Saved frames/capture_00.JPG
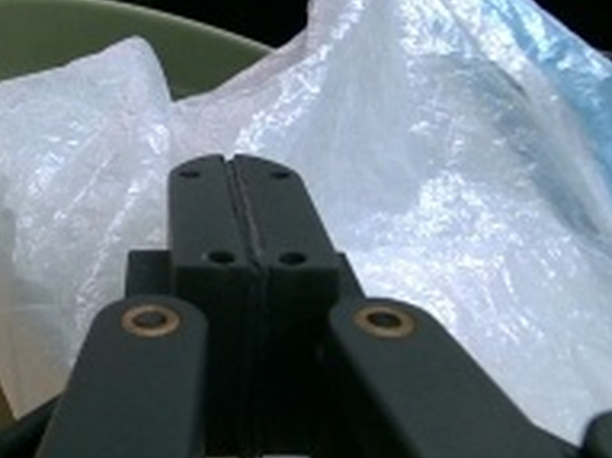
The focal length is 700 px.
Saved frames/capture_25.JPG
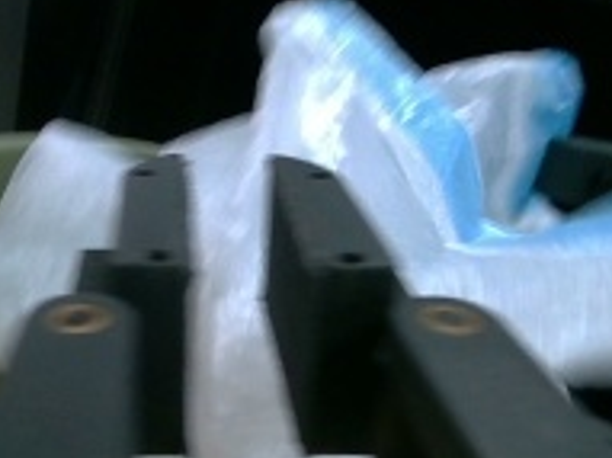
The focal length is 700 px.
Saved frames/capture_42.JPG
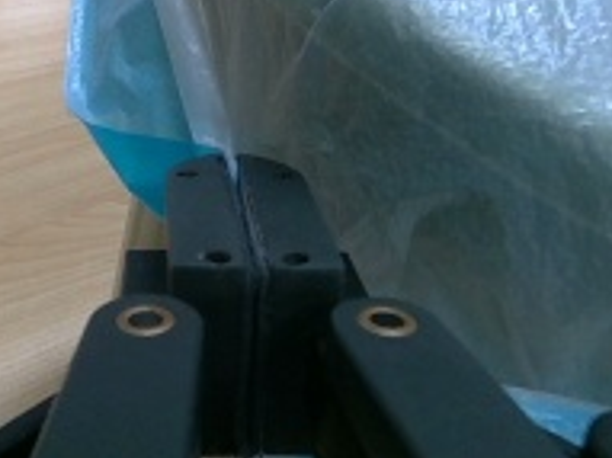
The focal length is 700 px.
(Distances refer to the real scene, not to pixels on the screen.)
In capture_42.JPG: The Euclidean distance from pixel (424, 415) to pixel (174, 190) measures 5.6 centimetres.
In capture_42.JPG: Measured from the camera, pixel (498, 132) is 10.7 centimetres away.
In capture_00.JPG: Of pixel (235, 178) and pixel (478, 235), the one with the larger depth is pixel (478, 235).
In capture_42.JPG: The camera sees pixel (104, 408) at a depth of 6.0 centimetres.
